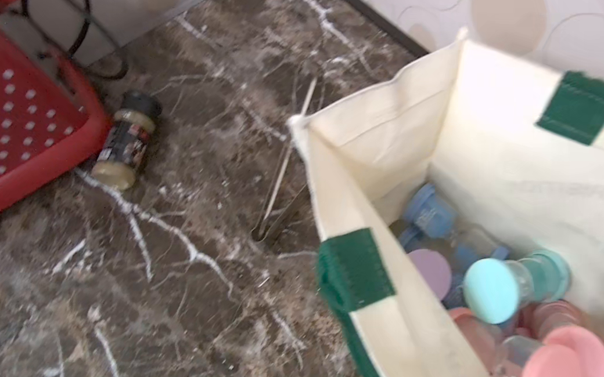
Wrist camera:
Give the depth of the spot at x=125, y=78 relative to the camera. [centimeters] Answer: 59.6 cm.
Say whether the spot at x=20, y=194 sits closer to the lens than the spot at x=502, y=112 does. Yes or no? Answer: No
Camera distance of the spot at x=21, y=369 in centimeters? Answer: Roughly 43.3 cm from the viewpoint.
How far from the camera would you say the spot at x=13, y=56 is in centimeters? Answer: Maybe 44.3 cm.
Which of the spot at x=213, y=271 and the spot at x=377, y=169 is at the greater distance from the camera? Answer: The spot at x=213, y=271, by depth.
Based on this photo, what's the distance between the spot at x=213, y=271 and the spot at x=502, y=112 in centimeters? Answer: My estimate is 32.5 cm.
